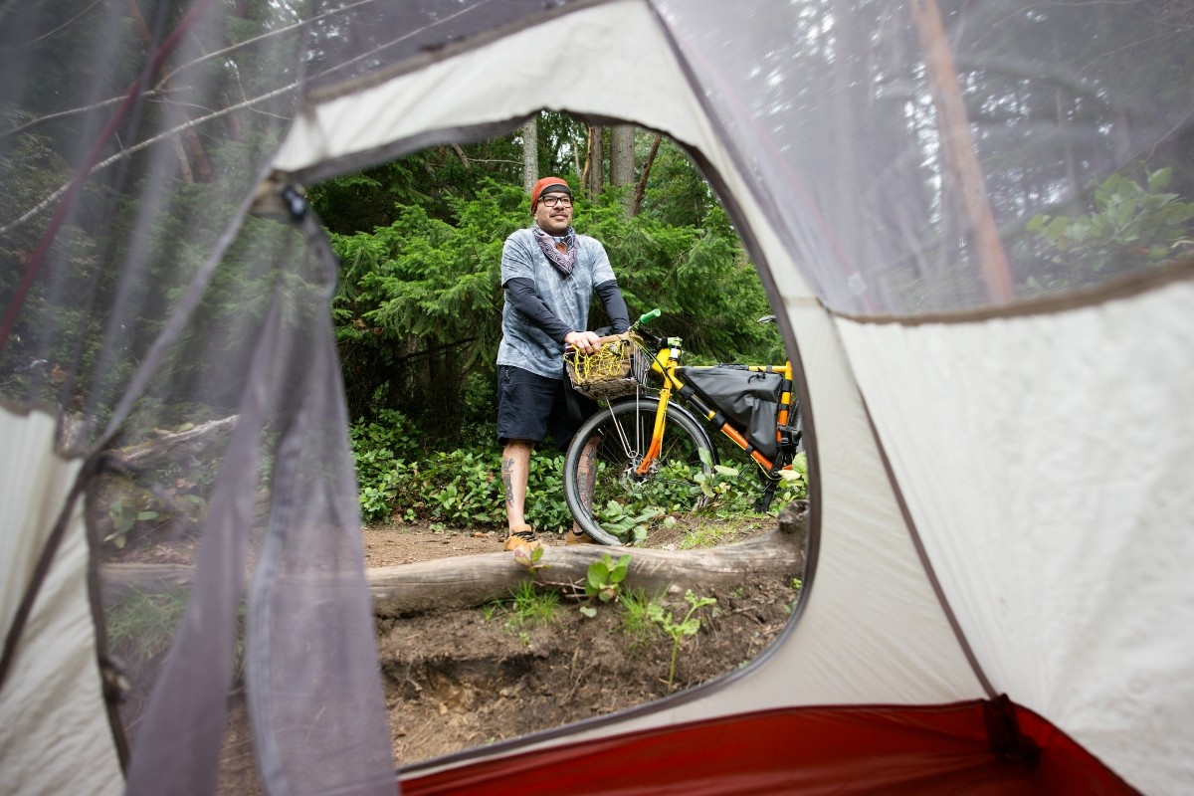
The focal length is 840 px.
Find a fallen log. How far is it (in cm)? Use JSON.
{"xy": [549, 569], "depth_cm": 316.1}
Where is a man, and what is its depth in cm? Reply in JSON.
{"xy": [541, 338], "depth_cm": 387.1}
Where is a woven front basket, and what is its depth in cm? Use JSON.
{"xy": [608, 370], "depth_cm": 396.5}
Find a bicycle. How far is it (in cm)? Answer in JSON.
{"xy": [669, 429], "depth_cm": 460.1}
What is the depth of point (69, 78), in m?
1.86
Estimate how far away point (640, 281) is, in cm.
576.2
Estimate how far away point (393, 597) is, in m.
3.13
